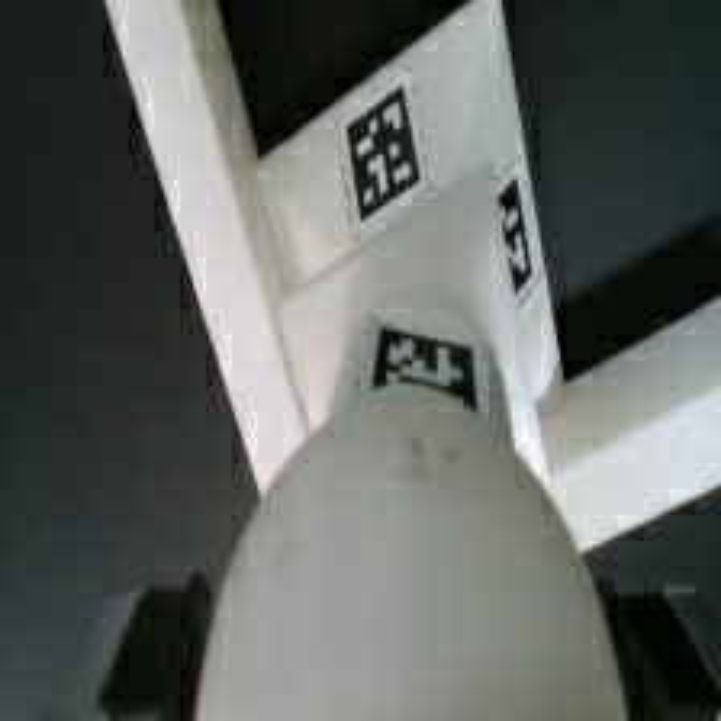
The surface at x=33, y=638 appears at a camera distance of 24.0 cm.
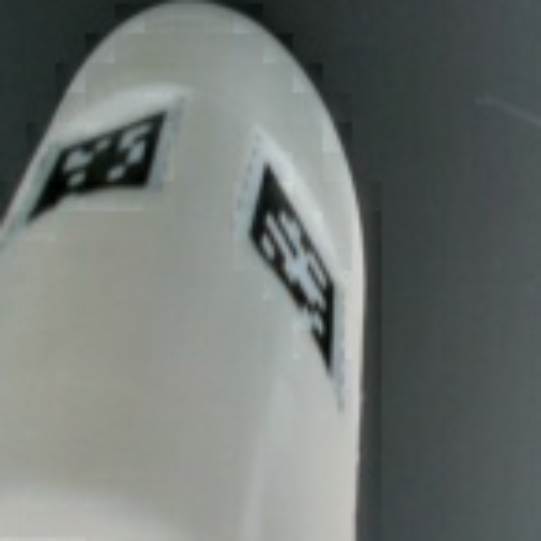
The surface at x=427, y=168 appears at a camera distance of 15.4 cm.
